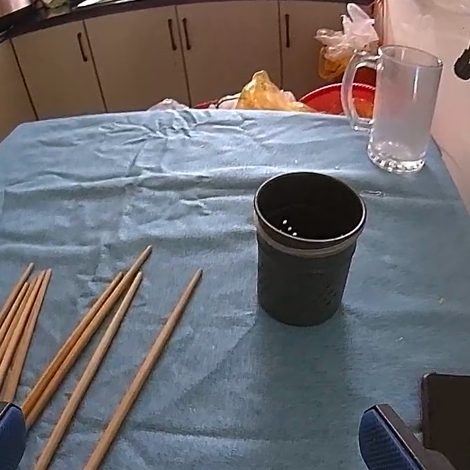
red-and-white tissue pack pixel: not in this picture
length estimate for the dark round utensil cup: 12.2cm
